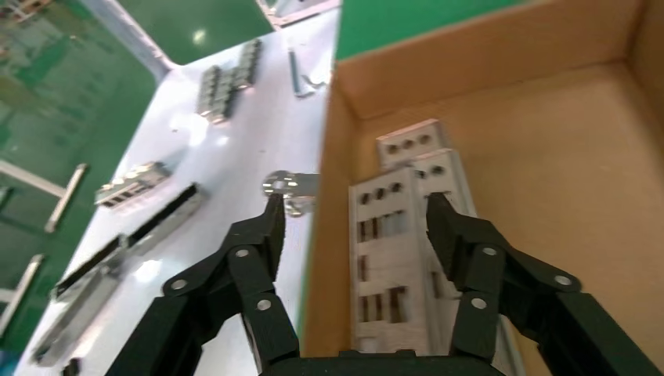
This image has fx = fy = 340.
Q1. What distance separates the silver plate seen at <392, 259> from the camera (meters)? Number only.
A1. 0.187

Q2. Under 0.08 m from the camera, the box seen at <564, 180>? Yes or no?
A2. No.

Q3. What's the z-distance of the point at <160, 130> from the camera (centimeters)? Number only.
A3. 61.8

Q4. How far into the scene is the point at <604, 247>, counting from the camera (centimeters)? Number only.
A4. 16.2

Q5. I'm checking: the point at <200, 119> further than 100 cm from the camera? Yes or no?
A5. No.

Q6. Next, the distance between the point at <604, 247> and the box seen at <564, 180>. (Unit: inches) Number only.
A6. 1.6

